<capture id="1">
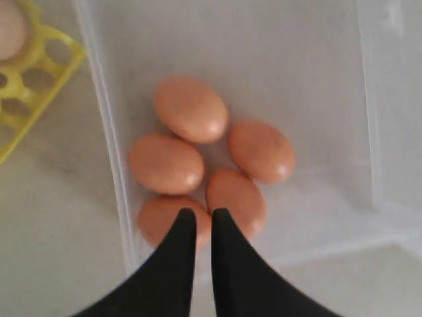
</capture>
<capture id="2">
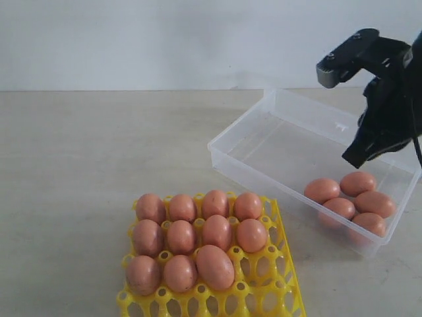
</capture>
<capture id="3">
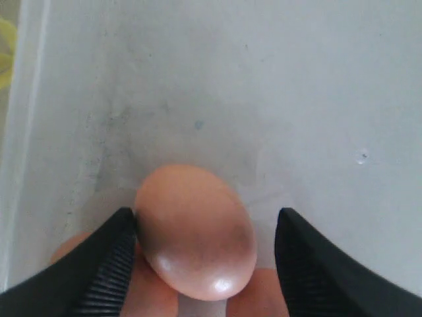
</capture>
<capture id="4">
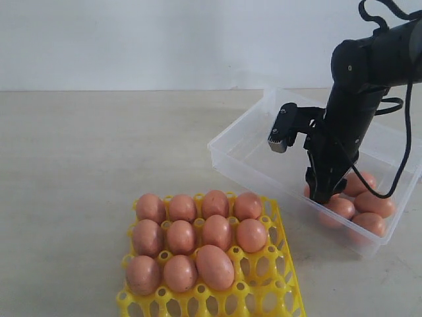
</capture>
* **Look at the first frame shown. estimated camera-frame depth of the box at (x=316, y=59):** 0.298 m
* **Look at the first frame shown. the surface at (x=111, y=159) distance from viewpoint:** 0.263 m
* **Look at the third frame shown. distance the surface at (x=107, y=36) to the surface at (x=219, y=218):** 0.083 m
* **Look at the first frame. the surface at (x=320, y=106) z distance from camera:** 0.303 m
